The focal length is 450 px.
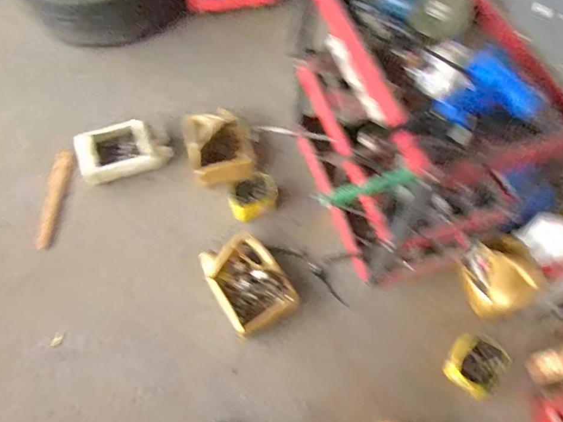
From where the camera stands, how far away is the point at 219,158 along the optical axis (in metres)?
1.658

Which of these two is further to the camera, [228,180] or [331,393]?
[228,180]

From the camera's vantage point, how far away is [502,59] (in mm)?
892

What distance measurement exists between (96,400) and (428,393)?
3.122 ft

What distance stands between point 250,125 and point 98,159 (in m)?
0.549

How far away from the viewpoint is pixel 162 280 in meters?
1.483

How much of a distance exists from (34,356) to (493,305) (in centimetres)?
134.5

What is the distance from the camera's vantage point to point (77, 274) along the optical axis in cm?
143.3

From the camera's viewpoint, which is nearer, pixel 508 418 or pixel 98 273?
pixel 508 418

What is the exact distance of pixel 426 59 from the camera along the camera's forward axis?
0.926 m

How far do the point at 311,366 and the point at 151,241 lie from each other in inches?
26.04

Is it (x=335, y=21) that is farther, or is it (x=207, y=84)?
(x=207, y=84)

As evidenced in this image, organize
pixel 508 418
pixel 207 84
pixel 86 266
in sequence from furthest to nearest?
pixel 207 84
pixel 86 266
pixel 508 418

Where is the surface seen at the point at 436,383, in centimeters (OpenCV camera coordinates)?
(45.1, 49.8, 133.3)

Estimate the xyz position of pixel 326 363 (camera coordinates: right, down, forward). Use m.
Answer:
(0.133, 0.449, 1.351)

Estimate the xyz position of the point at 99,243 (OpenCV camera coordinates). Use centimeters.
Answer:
(-59.9, 10.5, 148.2)

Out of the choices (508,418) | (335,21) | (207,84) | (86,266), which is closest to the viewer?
(335,21)

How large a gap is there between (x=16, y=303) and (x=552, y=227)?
1.587 meters

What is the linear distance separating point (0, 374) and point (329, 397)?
3.128 ft

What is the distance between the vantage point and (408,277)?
1.367m

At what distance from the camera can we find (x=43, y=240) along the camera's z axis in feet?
4.664

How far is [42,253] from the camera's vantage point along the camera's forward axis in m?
1.422

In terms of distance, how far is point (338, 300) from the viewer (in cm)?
138.4
